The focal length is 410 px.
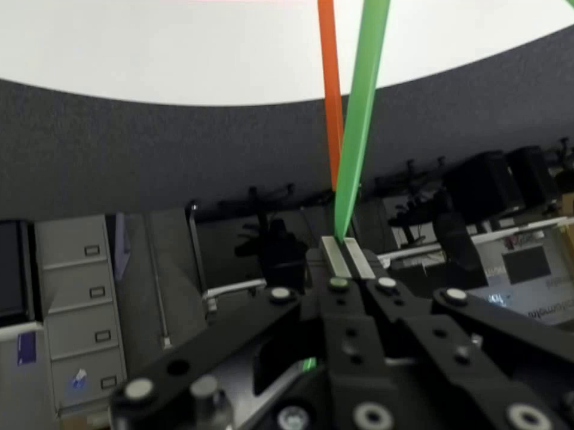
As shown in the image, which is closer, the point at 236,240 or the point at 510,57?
the point at 510,57

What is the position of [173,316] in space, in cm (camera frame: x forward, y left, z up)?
(301.9, 85.2, -76.1)

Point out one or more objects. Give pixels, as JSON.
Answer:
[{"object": "green straw", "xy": [360, 113]}]

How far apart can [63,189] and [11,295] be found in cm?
73.7

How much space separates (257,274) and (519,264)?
10.110ft

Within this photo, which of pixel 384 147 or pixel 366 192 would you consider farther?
pixel 366 192

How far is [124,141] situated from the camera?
215.6 cm

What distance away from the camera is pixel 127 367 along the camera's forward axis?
2815 mm

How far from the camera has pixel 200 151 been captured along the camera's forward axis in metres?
2.480

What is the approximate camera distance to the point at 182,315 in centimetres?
304.1

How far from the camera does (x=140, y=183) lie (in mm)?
2686

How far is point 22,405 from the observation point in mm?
2808

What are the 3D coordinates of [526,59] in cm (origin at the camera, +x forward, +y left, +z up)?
(235.0, -130.9, 85.6)

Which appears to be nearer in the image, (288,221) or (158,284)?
(158,284)

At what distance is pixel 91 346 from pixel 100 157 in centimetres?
133.0

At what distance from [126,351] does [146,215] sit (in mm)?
1027

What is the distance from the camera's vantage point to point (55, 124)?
1.856 meters

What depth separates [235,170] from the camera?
288.5 centimetres
